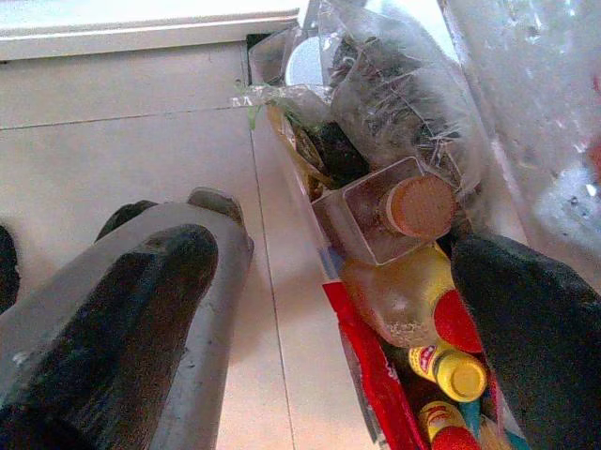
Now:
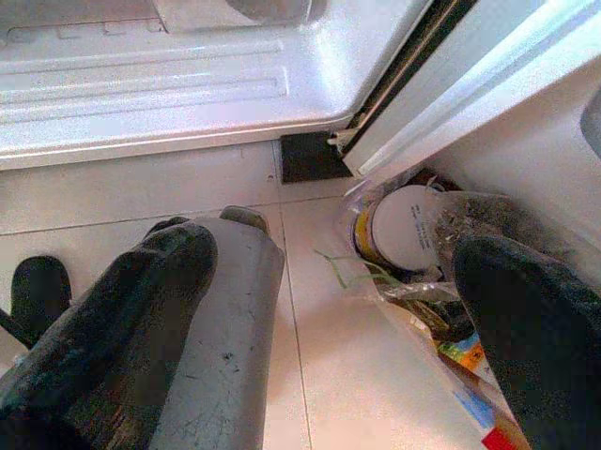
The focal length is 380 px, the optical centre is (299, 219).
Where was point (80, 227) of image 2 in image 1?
[52, 128]
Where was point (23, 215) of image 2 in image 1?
out of view
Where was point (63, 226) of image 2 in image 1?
[34, 127]
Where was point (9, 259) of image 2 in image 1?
out of view
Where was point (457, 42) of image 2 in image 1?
out of view
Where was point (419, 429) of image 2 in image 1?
hidden
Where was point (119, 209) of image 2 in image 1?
[91, 111]
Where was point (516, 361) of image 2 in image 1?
on the gripper
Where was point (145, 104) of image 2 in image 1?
out of view
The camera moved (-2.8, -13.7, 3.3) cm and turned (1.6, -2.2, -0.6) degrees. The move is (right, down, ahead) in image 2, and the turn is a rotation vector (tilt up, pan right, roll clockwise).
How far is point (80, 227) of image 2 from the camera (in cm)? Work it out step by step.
Same point in image 1: (52, 128)
Lens distortion: small
With the camera's turn undone = (52, 128) rotated by (-1.6, 2.2, 0.6) degrees = (75, 139)
Parallax in y = 139 - 227 = -88 px
Pixels from centre = 139 - 219 = -80 px
Depth = (focal length · move down - pixels from centre · move ahead) / parallax = (380 · (-13.7) - (-80) · 3.3) / (-88) = (-5206 - (-264)) / (-88) = -4942 / (-88) = 56.2 cm
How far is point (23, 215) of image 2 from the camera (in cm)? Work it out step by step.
Same point in image 1: out of view, so can't triangulate
Depth ≈ 55.1 cm
